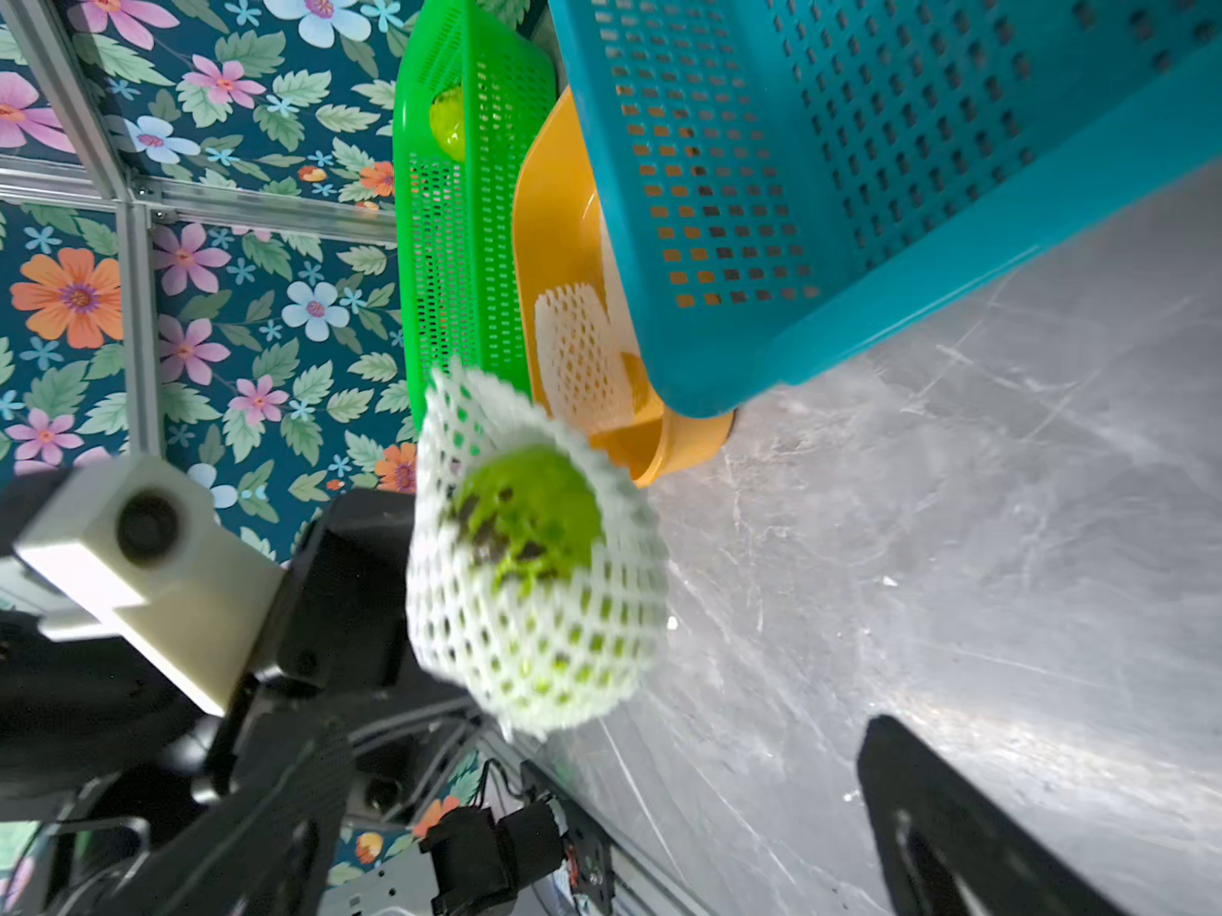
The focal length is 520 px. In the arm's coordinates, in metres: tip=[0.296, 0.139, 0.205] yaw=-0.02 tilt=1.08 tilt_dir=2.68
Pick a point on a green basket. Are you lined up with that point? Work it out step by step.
Green basket: pixel (497, 75)
Going straight down, the gripper lands at: (1048, 574)
Error right in the image ≈ -0.319 m
Error up in the image ≈ 0.295 m
Image right, in the arm's axes = (cos(yaw), sin(yaw)) = (cos(-0.02), sin(-0.02)) = (1.000, -0.020)
Image up, in the arm's axes = (-sin(yaw), cos(yaw)) = (0.020, 1.000)
Move = error right × image right + error up × image up = -0.319 × (1.000, -0.020) + 0.295 × (0.020, 1.000) = (-0.313, 0.301) m
Goal = tip + move = (0.296, 0.139) + (-0.313, 0.301) = (-0.017, 0.440) m
Distance to move = √((-0.313)² + 0.301²) = 0.434 m
Lined up (within 0.02 m)? 0.434 ≥ 0.02, so no
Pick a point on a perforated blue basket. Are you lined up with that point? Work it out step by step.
Perforated blue basket: pixel (841, 155)
Going straight down, the gripper lands at: (1048, 574)
Error right in the image ≈ -0.084 m
Error up in the image ≈ 0.170 m
Image right, in the arm's axes = (cos(yaw), sin(yaw)) = (cos(-0.02), sin(-0.02)) = (1.000, -0.020)
Image up, in the arm's axes = (-sin(yaw), cos(yaw)) = (0.020, 1.000)
Move = error right × image right + error up × image up = -0.084 × (1.000, -0.020) + 0.170 × (0.020, 1.000) = (-0.081, 0.172) m
Goal = tip + move = (0.296, 0.139) + (-0.081, 0.172) = (0.215, 0.311) m
Distance to move = √((-0.081)² + 0.172²) = 0.190 m
Lined up (within 0.02 m)? 0.190 ≥ 0.02, so no
